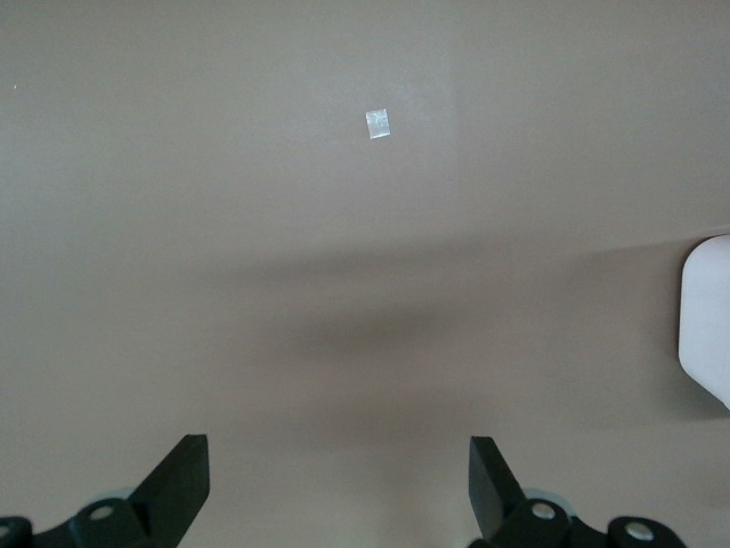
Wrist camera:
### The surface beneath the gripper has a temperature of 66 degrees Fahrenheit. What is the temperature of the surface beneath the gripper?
66 degrees Fahrenheit

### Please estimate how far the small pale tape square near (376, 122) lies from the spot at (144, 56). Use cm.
27.1 centimetres

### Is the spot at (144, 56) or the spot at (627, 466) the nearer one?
the spot at (144, 56)

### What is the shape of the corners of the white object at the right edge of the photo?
The visible corners of the white object are rounded.

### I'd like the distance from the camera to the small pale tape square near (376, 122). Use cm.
50.7 centimetres

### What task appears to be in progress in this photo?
No specific task is evident, as the gripper is empty above a mostly bare surface.

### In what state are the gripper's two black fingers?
Open and spread apart

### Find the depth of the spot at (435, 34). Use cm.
48.4 centimetres

